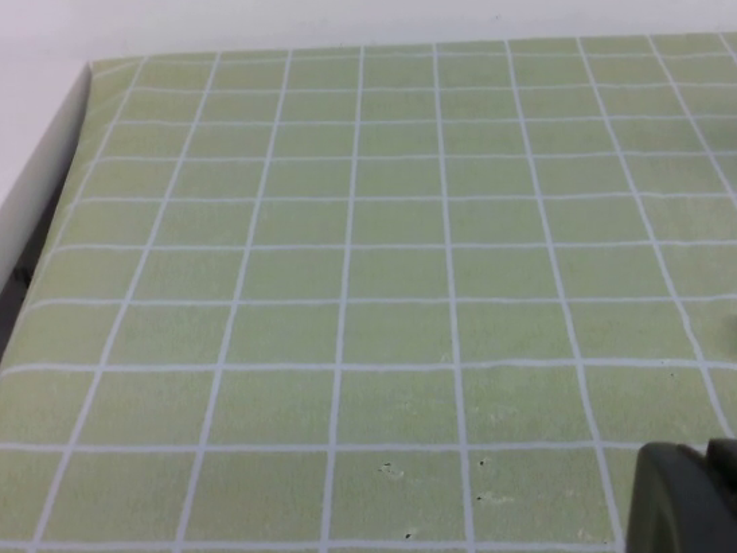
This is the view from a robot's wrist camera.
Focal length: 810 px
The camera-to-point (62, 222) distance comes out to 0.418m.
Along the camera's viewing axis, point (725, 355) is 0.328m out.
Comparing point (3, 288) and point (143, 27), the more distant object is point (143, 27).
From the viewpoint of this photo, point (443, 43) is 0.566m away.
